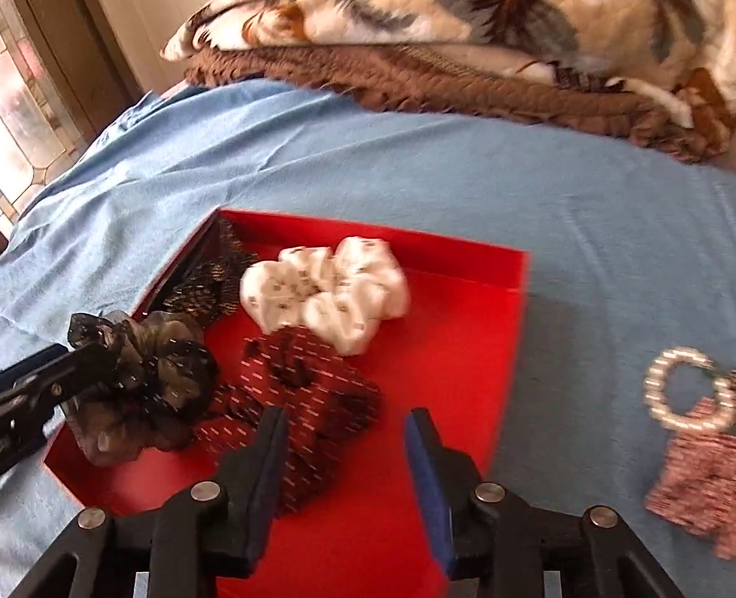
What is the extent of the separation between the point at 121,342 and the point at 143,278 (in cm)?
15.8

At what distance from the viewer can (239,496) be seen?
72mm

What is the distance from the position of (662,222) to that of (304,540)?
0.351 meters

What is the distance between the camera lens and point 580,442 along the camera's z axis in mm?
176

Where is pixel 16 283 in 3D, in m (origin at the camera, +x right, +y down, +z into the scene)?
(-0.451, -0.026, 0.350)

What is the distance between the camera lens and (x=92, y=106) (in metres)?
0.797

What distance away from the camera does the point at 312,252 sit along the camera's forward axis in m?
0.249

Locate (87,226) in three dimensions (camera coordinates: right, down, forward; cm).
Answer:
(-33.7, -9.3, 37.8)

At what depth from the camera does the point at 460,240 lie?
0.229 meters

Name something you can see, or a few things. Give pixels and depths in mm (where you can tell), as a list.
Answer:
- pink striped scrunchie [707, 480]
- dark red dotted scrunchie [301, 392]: 183 mm
- white scrunchie [326, 293]: 222 mm
- sheer black beaded scrunchie [148, 379]: 182 mm
- pearl bracelet [675, 385]

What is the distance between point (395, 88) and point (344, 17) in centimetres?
11.0

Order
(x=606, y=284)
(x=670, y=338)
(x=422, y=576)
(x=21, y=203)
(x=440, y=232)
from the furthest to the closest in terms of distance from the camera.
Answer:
(x=21, y=203) → (x=440, y=232) → (x=606, y=284) → (x=670, y=338) → (x=422, y=576)

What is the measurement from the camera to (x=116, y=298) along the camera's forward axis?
0.974 ft

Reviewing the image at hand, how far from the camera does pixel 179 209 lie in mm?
364

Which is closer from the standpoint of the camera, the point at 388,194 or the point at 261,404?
the point at 261,404

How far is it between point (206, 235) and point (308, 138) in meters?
0.209

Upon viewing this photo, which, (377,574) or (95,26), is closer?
(377,574)

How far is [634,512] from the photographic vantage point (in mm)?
144
